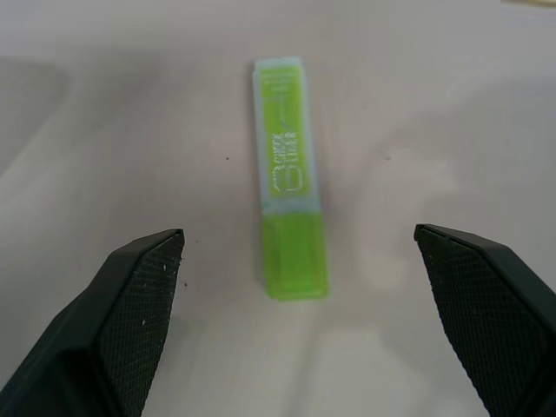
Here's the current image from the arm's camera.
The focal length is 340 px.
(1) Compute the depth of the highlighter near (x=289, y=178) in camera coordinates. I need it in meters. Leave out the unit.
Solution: 0.16
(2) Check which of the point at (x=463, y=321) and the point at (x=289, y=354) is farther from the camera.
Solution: point at (x=289, y=354)
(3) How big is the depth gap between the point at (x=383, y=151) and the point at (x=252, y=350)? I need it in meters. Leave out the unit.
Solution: 0.03
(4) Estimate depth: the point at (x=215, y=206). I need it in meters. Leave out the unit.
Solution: 0.15
